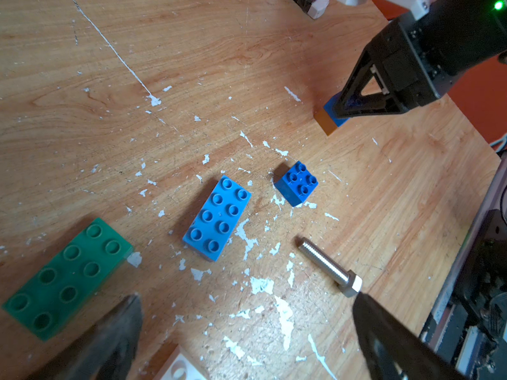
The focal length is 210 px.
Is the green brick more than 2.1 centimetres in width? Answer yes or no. Yes.
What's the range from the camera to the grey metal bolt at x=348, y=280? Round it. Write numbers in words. Twenty centimetres.
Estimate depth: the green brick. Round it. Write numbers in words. Thirteen centimetres.
